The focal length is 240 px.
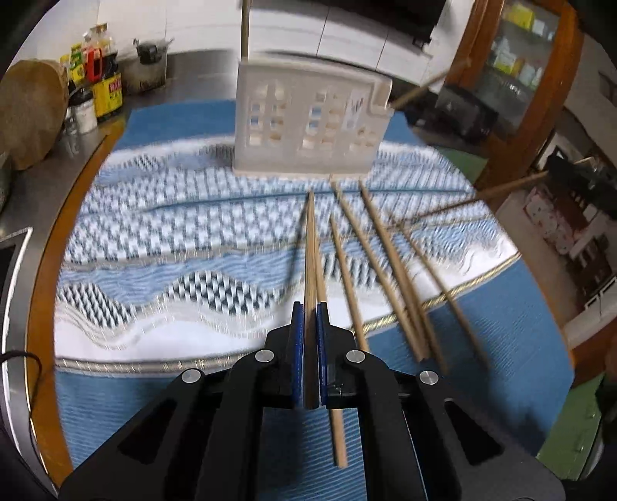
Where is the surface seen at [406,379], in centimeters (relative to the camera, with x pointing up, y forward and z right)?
(-4.7, 7.1, 3.4)

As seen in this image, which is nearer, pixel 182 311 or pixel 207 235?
pixel 182 311

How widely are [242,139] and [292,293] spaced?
7.01 inches

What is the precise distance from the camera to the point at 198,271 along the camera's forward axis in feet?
0.620

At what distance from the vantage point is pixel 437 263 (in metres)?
0.259

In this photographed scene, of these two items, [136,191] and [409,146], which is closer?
[136,191]

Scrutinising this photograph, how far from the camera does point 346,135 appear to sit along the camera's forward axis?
0.262 m

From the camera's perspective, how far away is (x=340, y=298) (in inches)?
8.08

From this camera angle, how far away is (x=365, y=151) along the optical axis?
0.292m

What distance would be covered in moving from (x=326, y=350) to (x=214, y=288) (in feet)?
0.435

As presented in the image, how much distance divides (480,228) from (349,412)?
36.5 centimetres

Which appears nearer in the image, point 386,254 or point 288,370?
point 288,370

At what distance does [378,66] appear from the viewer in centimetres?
90.4

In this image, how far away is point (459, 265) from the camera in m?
0.267

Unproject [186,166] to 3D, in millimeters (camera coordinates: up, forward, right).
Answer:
(108, 268, -163)

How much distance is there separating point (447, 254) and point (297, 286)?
20.4 centimetres

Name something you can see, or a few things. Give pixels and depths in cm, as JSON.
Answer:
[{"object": "white holder", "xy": [308, 123], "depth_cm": 23.7}, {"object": "patterned cloth", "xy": [185, 239], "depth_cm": 20.3}]

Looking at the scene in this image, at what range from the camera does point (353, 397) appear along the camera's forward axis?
66 mm
